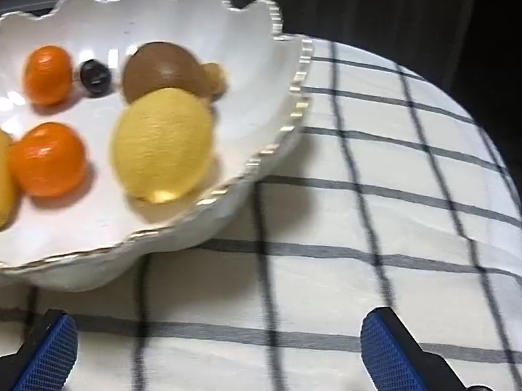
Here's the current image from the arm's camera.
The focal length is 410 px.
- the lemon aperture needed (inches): 2.0
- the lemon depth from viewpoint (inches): 7.7
